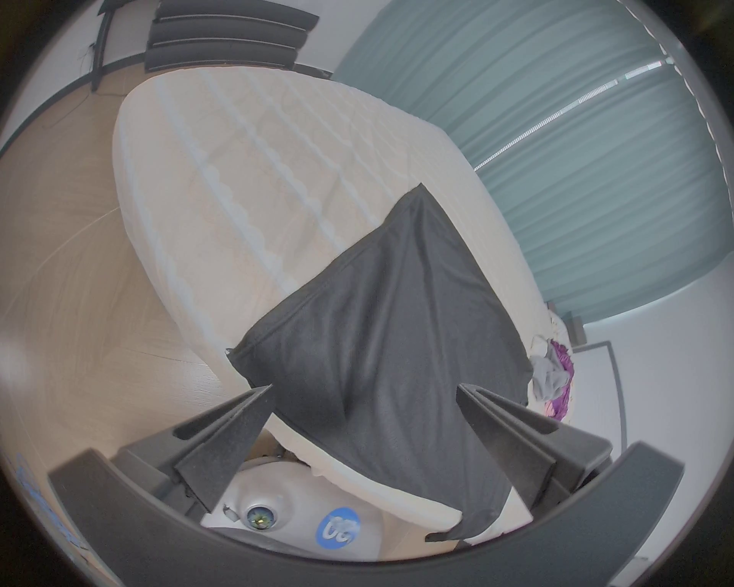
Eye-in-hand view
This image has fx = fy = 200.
In camera coordinates, the point at [412, 331] has a depth of 226mm.
Along the camera's viewing axis, the point at [437, 455] is 191mm out.
Along the camera's viewing axis, the point at [414, 125] is 615mm out.
In camera coordinates, the point at [484, 342] has a depth of 333mm.
Taking depth into account, the point at [457, 261] and the point at [306, 320] are 303mm apart.
The depth of the point at [457, 261] is 350mm.
The distance from the point at [414, 125] to the point at [437, 455] is 955mm.
